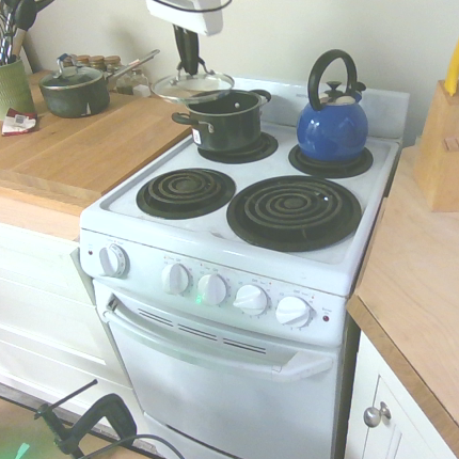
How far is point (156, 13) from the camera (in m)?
0.790
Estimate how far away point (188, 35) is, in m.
0.764
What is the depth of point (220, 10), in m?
0.700
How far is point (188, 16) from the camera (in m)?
0.718
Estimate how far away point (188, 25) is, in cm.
73.0
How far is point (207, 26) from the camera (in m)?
0.695
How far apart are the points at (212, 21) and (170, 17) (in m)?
0.116
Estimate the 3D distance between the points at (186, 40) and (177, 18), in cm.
3.9
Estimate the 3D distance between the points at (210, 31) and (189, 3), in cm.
5.8
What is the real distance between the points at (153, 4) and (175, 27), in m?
0.064
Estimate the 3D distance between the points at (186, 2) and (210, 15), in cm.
5.6
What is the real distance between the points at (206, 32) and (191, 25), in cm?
4.0
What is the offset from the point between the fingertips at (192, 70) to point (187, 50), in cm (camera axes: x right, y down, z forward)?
0.0, -2.5, -4.4
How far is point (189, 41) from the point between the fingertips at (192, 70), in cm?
6.8
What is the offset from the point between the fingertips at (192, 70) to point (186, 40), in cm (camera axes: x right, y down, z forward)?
0.2, -3.9, -5.8
